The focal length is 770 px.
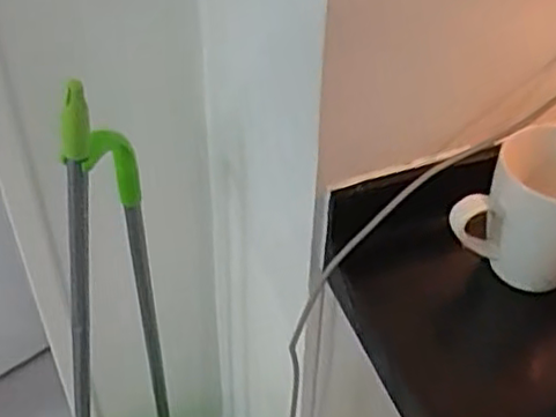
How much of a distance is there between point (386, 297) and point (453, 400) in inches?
4.05

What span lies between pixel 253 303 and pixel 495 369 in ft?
1.903

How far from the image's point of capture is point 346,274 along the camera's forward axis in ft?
2.214

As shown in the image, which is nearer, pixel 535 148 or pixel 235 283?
pixel 535 148

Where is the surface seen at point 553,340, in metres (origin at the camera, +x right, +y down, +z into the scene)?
(0.222, 0.106, 0.635)

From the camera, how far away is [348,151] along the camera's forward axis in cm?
59.8

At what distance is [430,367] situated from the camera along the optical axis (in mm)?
677

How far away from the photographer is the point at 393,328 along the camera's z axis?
0.681 metres

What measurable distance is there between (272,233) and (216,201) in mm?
92

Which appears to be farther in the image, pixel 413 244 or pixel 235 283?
pixel 235 283

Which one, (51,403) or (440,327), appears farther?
(51,403)

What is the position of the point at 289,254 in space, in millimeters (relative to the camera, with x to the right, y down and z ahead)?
(16, 66, 1110)

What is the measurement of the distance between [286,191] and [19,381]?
73.3cm

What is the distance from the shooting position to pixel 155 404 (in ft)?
3.922

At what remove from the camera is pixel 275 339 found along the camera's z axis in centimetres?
123.0

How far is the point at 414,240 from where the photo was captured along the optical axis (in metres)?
0.654

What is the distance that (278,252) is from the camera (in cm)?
110.7

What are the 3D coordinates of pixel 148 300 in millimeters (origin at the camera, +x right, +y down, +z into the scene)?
(-175, 125, 1042)

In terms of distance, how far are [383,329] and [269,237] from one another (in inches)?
16.58

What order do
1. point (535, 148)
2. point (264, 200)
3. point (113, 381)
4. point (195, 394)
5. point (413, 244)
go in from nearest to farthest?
point (535, 148) < point (413, 244) < point (264, 200) < point (113, 381) < point (195, 394)

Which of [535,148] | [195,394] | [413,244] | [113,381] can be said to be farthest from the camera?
[195,394]

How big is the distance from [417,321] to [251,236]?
0.452 meters

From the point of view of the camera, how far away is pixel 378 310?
681 mm
